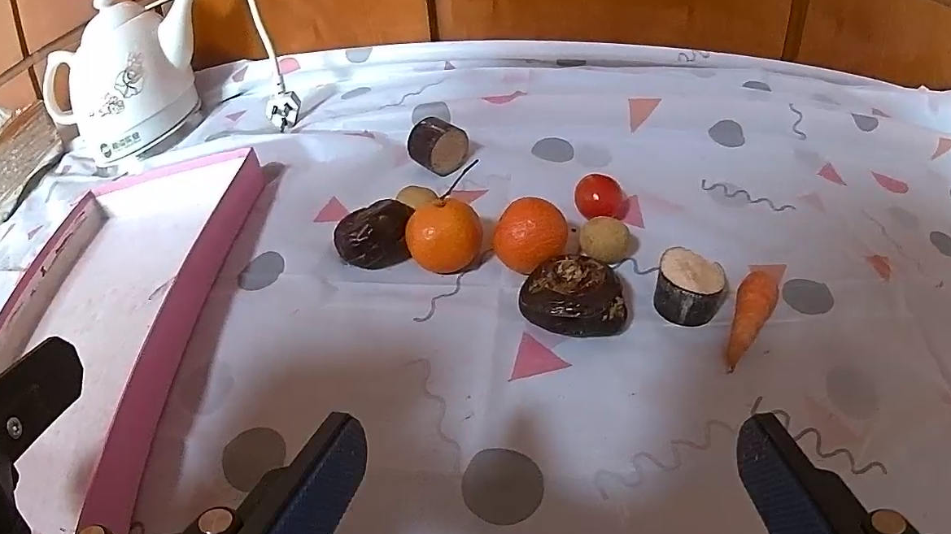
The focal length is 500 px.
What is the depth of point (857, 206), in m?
0.318
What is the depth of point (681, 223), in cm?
29.6
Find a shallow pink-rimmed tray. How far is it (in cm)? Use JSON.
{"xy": [120, 283], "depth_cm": 23.9}
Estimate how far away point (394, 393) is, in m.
0.199
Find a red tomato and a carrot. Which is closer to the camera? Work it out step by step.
Red tomato: at (599, 195), depth ≈ 28.5 cm
Carrot: at (757, 294), depth ≈ 22.9 cm
Comparison: 22.9 < 28.5
Closer: carrot
